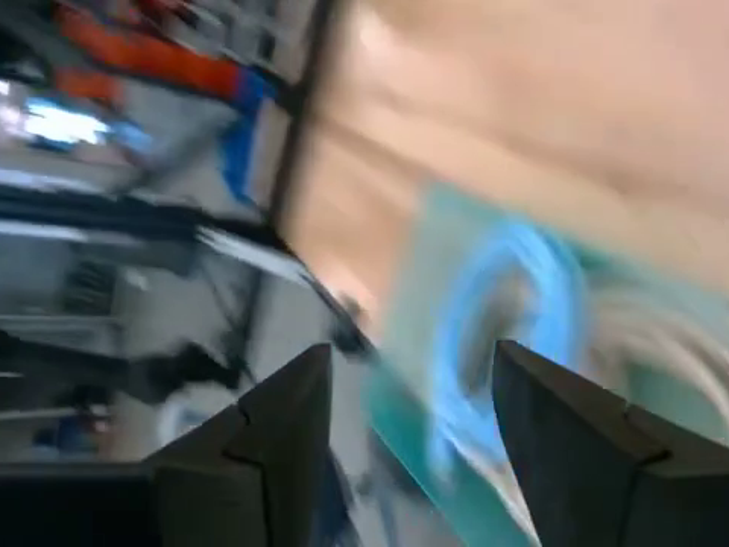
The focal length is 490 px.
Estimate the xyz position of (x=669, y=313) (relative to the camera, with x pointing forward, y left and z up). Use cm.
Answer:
(26.4, -16.4, -2.2)

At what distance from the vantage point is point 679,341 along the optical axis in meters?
0.256

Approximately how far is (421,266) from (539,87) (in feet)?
0.570

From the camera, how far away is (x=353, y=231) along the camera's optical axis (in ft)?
1.801

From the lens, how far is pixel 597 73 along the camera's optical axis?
311mm

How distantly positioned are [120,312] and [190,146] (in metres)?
4.212

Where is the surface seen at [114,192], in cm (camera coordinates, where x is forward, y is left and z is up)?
(59.6, 30.6, 9.9)

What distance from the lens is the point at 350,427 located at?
1.947 metres

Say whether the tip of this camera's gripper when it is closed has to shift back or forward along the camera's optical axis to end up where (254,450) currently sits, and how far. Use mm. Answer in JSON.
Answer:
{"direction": "back", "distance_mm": 49}

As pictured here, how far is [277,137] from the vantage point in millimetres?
701

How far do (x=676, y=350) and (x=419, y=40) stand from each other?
0.359 metres

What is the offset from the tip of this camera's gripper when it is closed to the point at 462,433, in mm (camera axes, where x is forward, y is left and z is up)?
(189, -50, -78)

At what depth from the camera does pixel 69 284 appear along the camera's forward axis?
408.2cm

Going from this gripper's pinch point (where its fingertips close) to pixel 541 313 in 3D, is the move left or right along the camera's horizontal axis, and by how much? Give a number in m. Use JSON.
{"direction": "right", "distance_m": 0.080}

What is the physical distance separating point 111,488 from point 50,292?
4.787 meters

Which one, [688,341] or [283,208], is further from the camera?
[283,208]

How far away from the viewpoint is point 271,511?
0.061 m

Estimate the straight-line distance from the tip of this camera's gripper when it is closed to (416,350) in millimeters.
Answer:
320

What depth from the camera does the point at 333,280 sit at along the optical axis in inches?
22.72

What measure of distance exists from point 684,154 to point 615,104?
0.182 feet

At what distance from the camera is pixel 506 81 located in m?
0.376

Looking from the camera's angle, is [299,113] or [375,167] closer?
[375,167]

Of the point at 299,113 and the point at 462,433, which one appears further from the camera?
the point at 299,113

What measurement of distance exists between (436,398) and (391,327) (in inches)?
5.22

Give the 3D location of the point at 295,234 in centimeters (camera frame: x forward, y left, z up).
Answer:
(67.8, 9.6, 5.3)

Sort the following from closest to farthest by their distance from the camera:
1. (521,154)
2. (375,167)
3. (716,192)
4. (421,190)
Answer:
(716,192), (521,154), (421,190), (375,167)

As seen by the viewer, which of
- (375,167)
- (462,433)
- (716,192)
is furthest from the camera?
(375,167)
